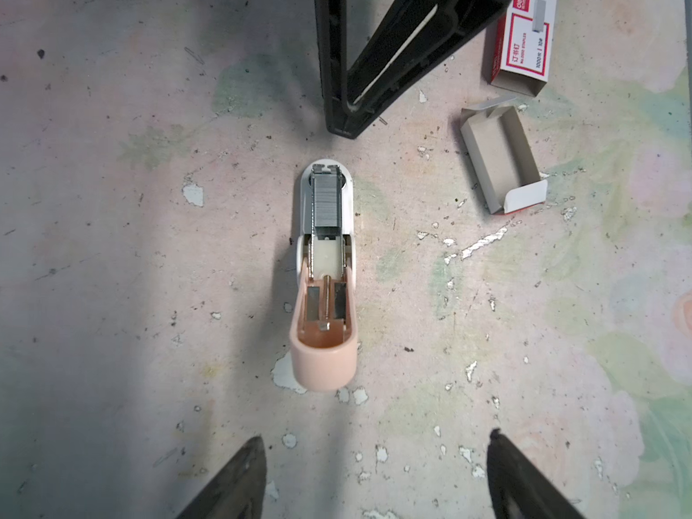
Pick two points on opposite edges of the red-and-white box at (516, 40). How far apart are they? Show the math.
Real span ≈ 3.2 cm
Opposite edges: (496, 38), (551, 44)
Apparent span = √((551 − 496)² + (44 − 38)²) = 55 px
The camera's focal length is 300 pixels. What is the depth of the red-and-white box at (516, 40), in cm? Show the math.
Distance from the camera = focal length × real span ÷ apparent span = 300 × 3.2 ÷ 55 = 17.5 cm
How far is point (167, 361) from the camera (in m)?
0.149
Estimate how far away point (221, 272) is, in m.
0.156
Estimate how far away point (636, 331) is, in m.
0.183
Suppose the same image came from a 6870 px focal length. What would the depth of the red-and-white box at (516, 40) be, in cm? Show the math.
Distance from the camera = focal length × real span ÷ apparent span = 6870 × 3.2 ÷ 55 = 399.7 cm
